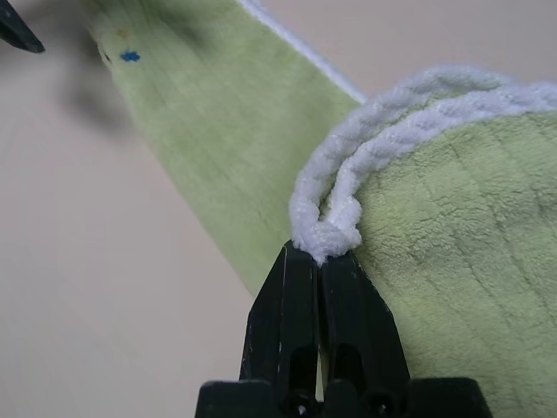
**Question:** What's the distance from my viewpoint to the surface at (159, 43) in meters? Tell me briefly.
**Answer:** 0.262 meters from the camera.

**Question:** Judging from the image, how far is the surface at (159, 43) from the surface at (140, 249) in meters? Tell me briefly.
**Answer:** Around 0.147 meters, point to point.

**Question:** Relative to the camera, is the surface at (140, 249) farther off than the surface at (519, 146)?
**Answer:** Yep

**Question:** Figure out whether the surface at (45, 336) or the surface at (317, 70) is nearer the camera. Tell me briefly.
**Answer:** The surface at (45, 336) is in front.

**Question:** How far away from the viewer does the surface at (127, 37) sit in meters? Tell me briefly.
**Answer:** 0.259 meters, roughly.

**Question:** Is it more than 0.5 meters from the camera to the surface at (197, 269)?
**Answer:** Nope

**Question:** Measure how far the surface at (519, 146) and the surface at (127, 37) are from each other. (in meters) Tell me briefly.
**Answer:** Estimated: 0.240 meters.

